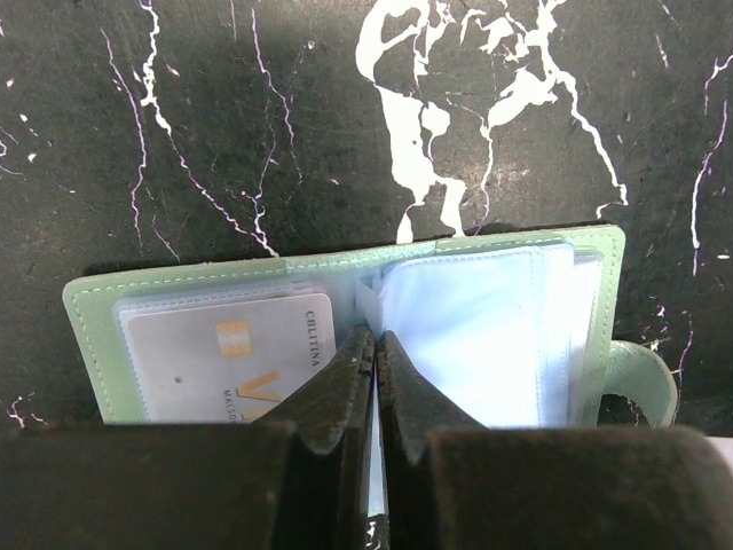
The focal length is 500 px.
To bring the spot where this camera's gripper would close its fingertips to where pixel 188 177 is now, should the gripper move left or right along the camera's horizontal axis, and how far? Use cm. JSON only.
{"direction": "left", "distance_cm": 4.8}

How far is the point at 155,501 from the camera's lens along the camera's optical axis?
31 millimetres

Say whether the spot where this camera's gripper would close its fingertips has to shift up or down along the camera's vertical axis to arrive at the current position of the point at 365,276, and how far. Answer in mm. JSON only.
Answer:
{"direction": "up", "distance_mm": 19}

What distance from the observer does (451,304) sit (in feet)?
0.48

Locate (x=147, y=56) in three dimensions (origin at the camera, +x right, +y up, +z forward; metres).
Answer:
(-0.051, 0.051, 0.117)

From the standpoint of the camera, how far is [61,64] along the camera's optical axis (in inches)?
4.55

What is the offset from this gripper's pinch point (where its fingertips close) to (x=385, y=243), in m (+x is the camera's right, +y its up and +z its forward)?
(0.003, 0.028, -0.007)

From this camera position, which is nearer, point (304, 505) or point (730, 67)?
point (304, 505)

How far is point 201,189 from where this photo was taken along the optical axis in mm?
130

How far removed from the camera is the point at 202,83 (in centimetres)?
12.0

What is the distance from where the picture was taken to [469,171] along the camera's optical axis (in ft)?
0.45

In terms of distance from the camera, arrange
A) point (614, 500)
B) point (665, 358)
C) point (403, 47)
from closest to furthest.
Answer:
point (614, 500) → point (403, 47) → point (665, 358)

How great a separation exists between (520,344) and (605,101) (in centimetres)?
7.4

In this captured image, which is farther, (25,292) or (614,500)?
(25,292)

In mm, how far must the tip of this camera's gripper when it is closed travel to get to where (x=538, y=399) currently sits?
62

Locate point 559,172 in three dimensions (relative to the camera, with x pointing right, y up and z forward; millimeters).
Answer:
(55, 29, 139)

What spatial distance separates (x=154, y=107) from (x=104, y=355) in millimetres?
72

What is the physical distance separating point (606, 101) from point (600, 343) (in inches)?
3.00

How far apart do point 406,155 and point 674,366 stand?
0.12 m

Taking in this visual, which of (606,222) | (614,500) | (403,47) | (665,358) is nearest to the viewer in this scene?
(614,500)

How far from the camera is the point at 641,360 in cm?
16.9

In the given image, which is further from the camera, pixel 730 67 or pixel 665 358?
pixel 665 358

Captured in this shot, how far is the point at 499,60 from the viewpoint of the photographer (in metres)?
0.12

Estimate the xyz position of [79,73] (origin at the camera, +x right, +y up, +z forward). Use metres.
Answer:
(-0.067, 0.047, 0.117)

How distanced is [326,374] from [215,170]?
61 millimetres

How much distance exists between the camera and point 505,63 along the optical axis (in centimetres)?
12.6
